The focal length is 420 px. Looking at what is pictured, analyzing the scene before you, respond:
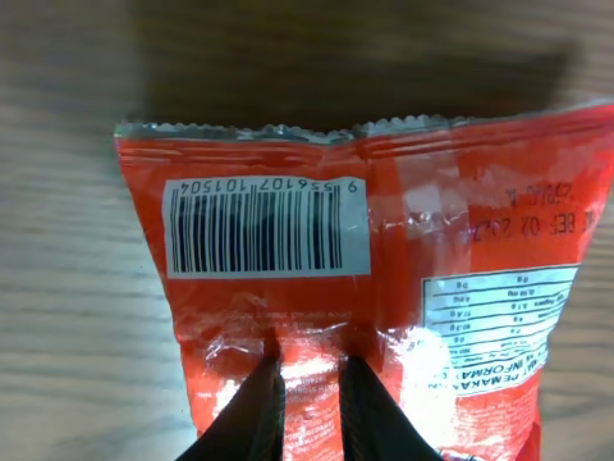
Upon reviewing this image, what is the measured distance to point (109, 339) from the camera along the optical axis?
0.402ft

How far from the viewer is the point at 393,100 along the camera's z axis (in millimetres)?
102

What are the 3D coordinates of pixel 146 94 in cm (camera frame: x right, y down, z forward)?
(-3.7, -3.1, 9.6)

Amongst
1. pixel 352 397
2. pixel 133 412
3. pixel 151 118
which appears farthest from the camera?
pixel 133 412

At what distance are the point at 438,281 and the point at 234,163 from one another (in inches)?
1.98

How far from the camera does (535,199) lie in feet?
0.287

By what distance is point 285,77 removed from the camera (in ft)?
0.319

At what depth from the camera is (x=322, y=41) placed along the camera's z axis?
0.311 feet

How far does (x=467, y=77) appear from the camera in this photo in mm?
101

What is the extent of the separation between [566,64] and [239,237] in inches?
3.55

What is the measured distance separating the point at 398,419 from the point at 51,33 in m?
0.102

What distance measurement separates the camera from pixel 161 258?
0.088 meters

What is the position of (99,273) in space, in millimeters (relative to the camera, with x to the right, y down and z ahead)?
(-57, 12, 113)

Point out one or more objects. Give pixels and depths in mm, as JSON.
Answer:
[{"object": "packet", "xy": [458, 179], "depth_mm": 87}]

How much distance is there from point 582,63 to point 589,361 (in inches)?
4.13

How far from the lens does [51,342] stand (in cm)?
12.1

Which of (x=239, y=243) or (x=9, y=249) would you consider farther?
(x=9, y=249)
